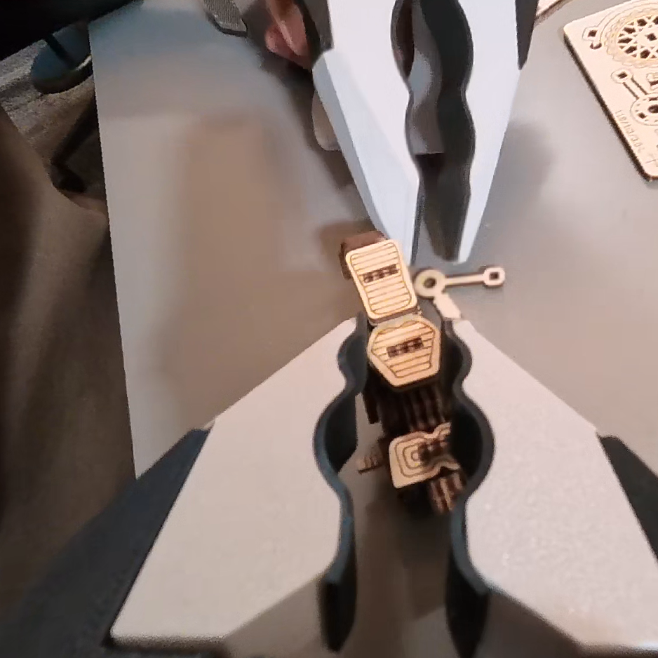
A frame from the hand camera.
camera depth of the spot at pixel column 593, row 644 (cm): 5.7
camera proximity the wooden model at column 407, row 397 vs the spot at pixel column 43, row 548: wooden model at column 407, row 397
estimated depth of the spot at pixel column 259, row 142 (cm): 26.6
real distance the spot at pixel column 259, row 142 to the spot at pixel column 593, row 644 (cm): 24.6
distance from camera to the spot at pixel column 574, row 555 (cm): 6.7
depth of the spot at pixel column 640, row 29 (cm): 21.8
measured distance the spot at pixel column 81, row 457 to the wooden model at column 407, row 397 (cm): 12.5
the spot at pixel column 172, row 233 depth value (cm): 25.4
